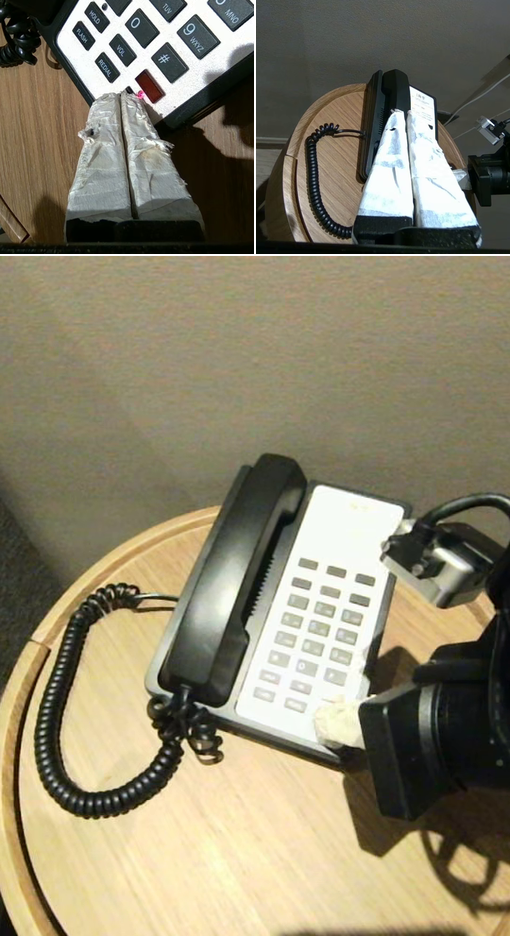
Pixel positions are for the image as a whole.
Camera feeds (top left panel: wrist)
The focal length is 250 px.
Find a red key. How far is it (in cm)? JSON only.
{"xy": [150, 85], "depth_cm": 12.3}
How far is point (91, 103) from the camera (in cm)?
14.8
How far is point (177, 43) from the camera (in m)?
0.110
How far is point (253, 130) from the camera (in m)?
0.128
